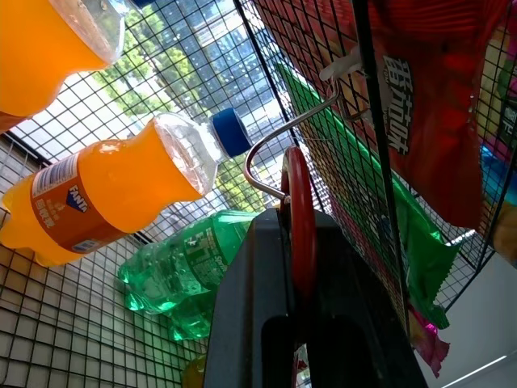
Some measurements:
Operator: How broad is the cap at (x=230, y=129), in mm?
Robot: 16mm
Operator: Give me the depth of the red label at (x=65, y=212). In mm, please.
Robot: 182mm
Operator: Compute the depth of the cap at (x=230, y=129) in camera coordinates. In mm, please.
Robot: 189mm
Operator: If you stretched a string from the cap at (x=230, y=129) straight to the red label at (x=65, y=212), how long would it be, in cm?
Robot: 10.6cm
